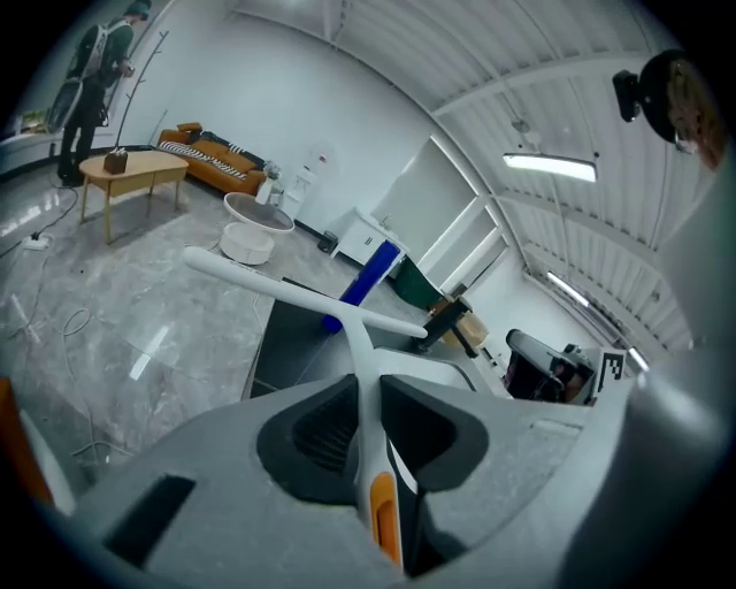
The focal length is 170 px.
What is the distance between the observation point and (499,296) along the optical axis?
15.376 feet

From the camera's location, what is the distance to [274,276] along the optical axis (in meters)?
1.449

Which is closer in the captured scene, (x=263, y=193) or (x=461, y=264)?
(x=263, y=193)

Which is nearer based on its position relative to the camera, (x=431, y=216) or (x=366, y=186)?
(x=366, y=186)

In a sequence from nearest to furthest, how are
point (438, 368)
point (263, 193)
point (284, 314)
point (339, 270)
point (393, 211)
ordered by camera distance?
point (284, 314) → point (438, 368) → point (263, 193) → point (339, 270) → point (393, 211)

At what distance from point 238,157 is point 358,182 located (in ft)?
6.126

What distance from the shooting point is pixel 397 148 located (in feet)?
7.563

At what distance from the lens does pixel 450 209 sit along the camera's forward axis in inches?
124.25

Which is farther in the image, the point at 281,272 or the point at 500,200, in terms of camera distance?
the point at 500,200

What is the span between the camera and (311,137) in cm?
200.3

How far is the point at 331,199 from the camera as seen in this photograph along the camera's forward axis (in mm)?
2601

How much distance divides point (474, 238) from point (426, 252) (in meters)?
1.259

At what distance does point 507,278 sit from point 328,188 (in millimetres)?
5231

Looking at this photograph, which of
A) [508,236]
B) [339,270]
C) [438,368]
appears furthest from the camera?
[508,236]

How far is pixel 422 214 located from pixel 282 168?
8.430 ft

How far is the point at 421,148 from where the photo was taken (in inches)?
92.59

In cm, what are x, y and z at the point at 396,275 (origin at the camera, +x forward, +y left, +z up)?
(341.6, -57.2, 26.1)

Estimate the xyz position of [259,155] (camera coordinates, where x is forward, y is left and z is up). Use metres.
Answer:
(1.983, 1.625, 2.001)

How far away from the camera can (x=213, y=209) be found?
1.496 m

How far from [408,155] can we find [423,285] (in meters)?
2.274

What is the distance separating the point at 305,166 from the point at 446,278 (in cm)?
387.5

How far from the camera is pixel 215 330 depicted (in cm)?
80.2

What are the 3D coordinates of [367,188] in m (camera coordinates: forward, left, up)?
(2.604, 0.000, 1.641)
